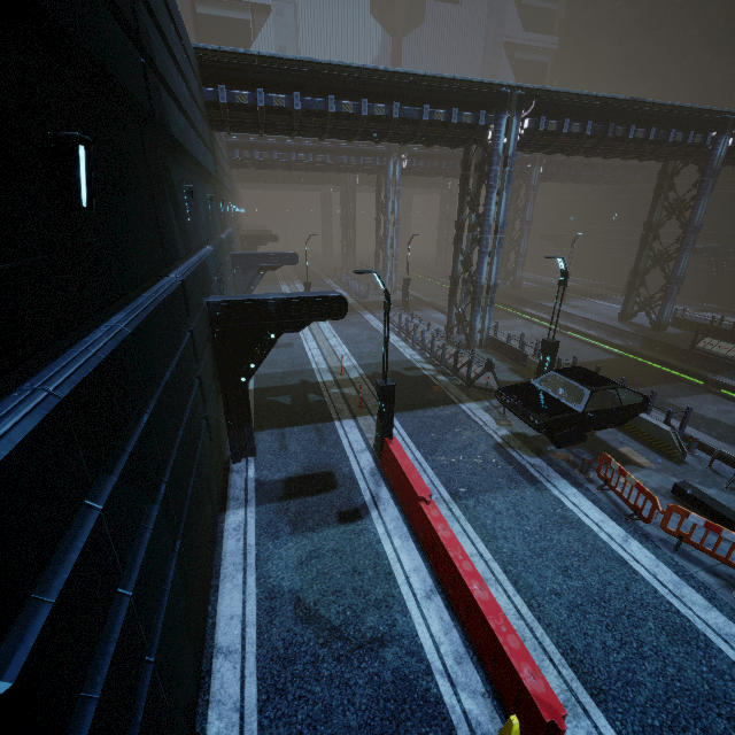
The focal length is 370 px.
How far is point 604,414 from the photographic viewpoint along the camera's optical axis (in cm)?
1059

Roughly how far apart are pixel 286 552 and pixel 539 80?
72.1 meters

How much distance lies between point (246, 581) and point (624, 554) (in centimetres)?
829

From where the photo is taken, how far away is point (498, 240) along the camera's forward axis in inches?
732

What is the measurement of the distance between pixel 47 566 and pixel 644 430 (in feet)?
49.4

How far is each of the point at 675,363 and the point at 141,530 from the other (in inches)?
995

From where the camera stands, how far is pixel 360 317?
26.8m

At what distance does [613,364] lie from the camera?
21.8 meters

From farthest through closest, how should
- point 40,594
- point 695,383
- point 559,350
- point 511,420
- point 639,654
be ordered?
point 559,350 → point 695,383 → point 511,420 → point 639,654 → point 40,594

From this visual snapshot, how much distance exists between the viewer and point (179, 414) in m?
5.43

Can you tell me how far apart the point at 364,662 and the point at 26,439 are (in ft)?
21.2

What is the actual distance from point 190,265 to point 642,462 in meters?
13.8

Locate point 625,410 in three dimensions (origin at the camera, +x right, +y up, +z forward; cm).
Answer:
(758, -127, 1080)

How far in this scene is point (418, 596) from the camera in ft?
23.9

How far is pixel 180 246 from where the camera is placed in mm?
7852

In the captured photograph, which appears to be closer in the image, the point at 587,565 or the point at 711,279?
the point at 587,565

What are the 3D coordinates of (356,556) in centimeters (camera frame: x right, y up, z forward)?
(-24, -418, 812)

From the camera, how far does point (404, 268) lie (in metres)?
55.3

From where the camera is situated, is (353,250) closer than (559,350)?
No

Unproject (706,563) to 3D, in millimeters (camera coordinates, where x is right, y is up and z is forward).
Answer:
(7452, -4300, 8070)

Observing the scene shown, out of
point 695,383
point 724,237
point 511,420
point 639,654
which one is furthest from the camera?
point 724,237

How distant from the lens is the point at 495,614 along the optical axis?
6168mm

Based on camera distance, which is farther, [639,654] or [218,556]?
[218,556]
